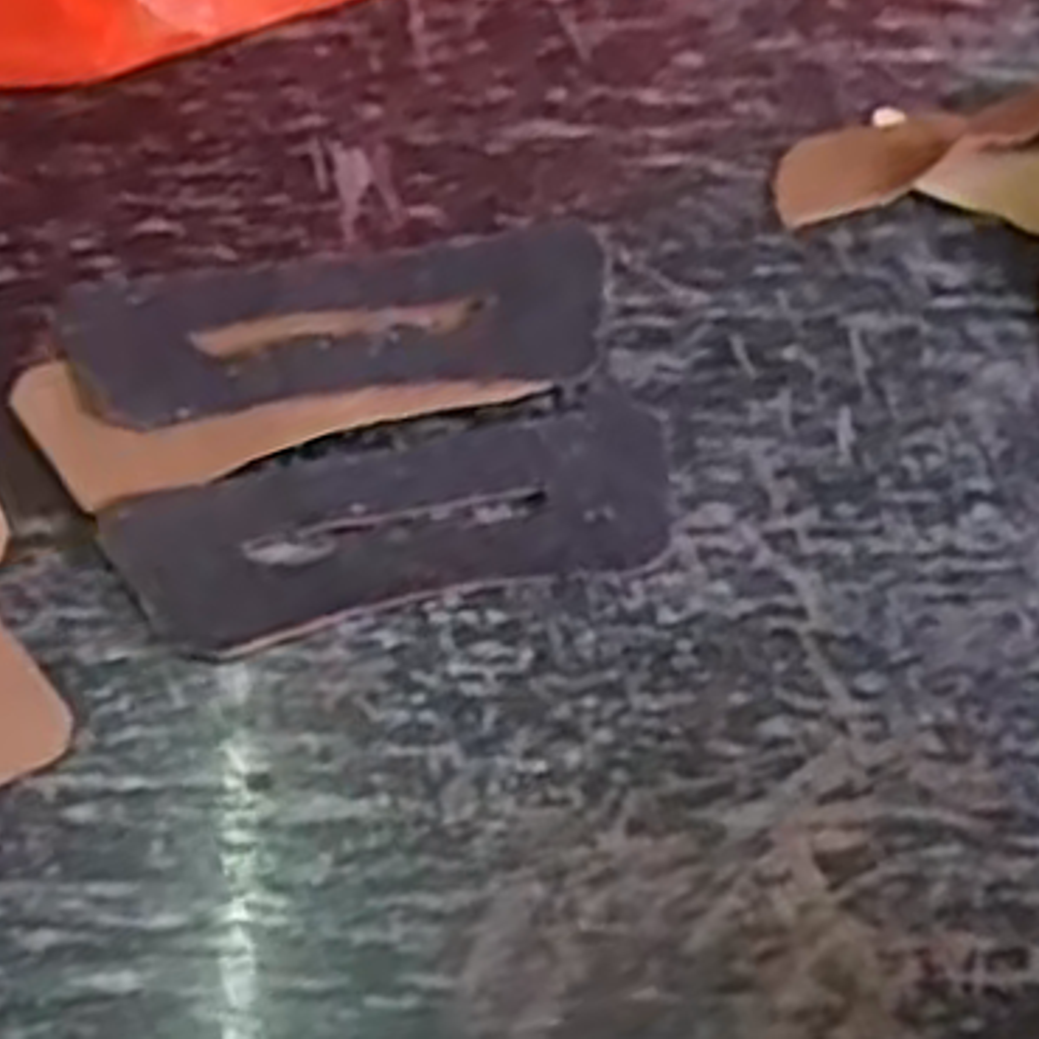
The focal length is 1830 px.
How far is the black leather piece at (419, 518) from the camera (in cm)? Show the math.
Endpoints: (129, 591), (669, 460)
True span ≈ 12.0 cm
Span in pixels = √((669 − 129)² + (591 − 460)²) = 556 px
Depth = focal length × true span / span in pixels = 1830 × 12.0 / 556 = 39.5 cm
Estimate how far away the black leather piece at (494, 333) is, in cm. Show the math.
Endpoints: (59, 357), (606, 281)
True span ≈ 12.3 cm
Span in pixels = √((606 − 59)² + (357 − 281)²) = 552 px
Depth = focal length × true span / span in pixels = 1830 × 12.3 / 552 = 40.8 cm
